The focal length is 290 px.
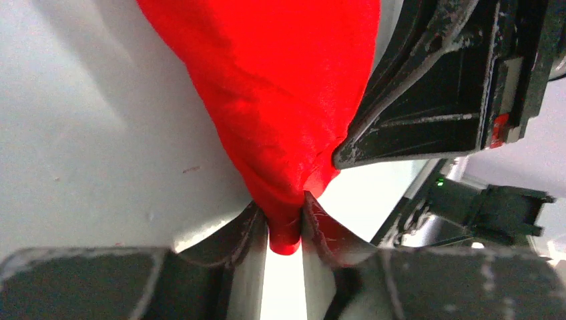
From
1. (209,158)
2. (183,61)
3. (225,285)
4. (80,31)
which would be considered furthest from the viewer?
(209,158)

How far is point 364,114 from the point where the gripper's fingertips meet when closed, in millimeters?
62

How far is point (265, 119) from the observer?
107 millimetres

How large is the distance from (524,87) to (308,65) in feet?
0.368

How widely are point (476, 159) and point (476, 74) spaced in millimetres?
697

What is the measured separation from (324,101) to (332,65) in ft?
0.048

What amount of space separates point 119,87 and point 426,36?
0.135 meters

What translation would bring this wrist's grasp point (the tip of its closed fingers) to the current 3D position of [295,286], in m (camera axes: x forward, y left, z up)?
(0.080, -0.010, -0.082)

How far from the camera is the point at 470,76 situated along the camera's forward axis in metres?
0.143

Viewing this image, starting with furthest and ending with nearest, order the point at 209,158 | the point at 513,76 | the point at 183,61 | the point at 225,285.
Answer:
the point at 513,76 > the point at 209,158 > the point at 183,61 > the point at 225,285

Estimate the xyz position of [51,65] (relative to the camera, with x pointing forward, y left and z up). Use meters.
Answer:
(0.071, 0.058, 0.024)

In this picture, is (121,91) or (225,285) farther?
(121,91)

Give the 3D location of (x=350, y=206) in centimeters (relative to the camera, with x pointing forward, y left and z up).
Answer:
(25.5, -5.8, -4.1)

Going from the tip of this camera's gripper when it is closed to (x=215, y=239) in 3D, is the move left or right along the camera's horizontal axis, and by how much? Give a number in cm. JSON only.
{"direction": "left", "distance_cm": 1.9}

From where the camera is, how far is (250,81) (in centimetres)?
10.1

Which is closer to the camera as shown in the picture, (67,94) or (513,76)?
(67,94)

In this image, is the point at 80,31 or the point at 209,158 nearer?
the point at 80,31

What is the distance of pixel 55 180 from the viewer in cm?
8.0

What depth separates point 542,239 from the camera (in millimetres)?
340

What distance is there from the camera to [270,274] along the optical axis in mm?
192

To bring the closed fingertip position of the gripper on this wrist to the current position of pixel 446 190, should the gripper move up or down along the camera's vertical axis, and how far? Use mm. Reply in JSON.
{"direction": "down", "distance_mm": 26}

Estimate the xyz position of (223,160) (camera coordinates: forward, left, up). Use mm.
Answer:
(125, 27, 0)

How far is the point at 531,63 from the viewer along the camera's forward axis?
13.3cm

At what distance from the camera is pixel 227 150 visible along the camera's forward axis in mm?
119

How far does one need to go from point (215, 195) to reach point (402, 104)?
0.107m

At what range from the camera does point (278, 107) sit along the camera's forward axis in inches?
4.27

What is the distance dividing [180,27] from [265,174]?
6.1 cm
